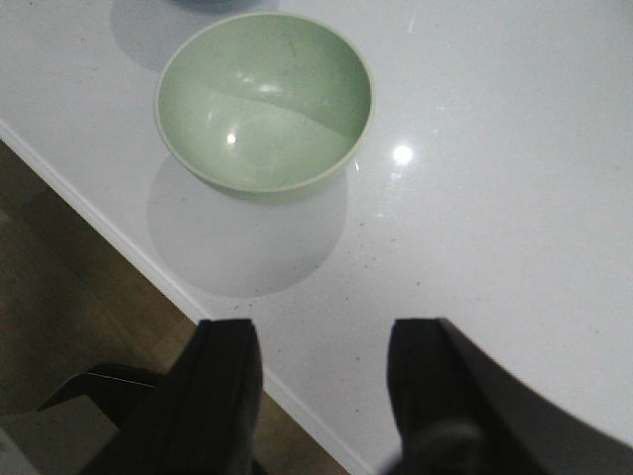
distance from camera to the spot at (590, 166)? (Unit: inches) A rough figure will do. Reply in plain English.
Estimated at 13 inches.
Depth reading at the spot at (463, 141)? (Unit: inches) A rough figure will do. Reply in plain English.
Looks like 14 inches.
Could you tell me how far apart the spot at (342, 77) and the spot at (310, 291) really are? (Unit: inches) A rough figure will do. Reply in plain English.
Straight line: 6 inches.
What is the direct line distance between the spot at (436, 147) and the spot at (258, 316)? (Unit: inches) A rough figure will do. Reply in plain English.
Best guess: 7 inches.
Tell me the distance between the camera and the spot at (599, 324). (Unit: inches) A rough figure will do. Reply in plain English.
Close to 11 inches.
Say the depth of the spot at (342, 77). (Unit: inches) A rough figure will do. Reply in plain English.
Close to 13 inches.
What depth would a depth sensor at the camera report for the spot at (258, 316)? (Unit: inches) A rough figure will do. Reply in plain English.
Maybe 12 inches.
